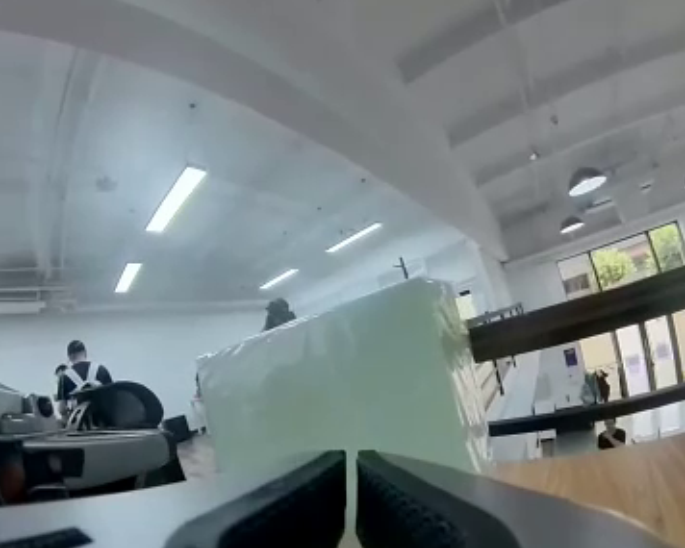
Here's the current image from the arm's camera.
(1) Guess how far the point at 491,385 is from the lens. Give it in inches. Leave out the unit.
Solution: 99.9
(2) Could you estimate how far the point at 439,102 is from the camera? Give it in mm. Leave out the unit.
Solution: 3570
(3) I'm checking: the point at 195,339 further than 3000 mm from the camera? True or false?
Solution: true
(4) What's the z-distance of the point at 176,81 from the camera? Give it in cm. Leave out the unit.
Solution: 238.6
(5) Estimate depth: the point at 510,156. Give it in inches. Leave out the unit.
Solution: 188.3
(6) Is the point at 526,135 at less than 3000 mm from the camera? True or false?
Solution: false
